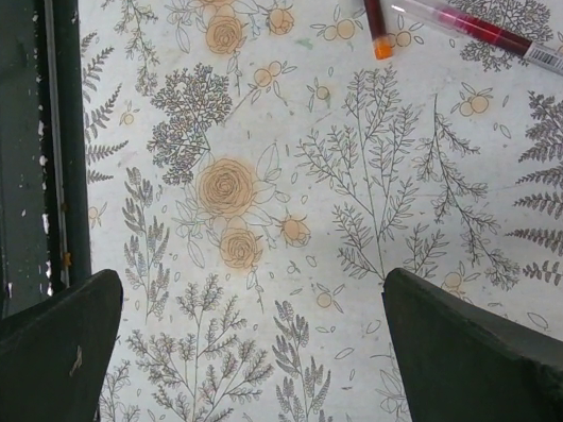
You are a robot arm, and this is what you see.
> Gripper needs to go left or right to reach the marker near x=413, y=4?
Right.
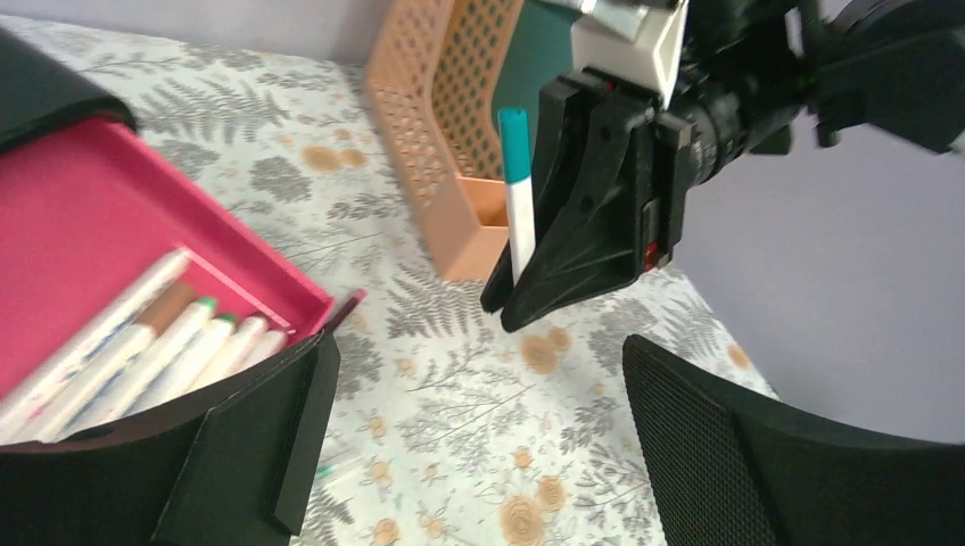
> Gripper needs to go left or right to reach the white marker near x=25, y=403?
Left.
